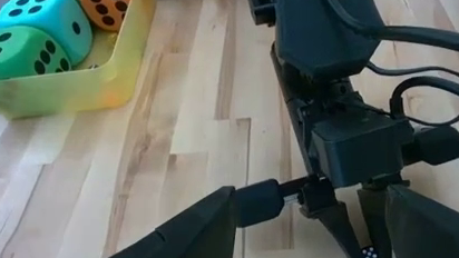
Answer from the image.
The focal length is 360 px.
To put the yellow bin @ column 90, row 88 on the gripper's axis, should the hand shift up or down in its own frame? down
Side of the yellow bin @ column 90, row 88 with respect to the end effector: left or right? left
